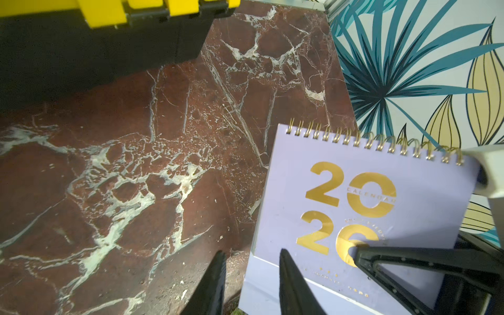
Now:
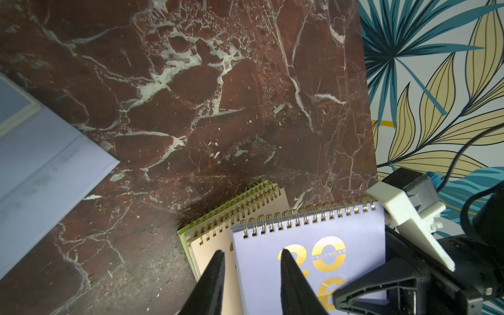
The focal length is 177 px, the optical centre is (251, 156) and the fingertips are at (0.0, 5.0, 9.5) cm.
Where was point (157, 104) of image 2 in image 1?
[105, 270]
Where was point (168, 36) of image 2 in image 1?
[112, 189]
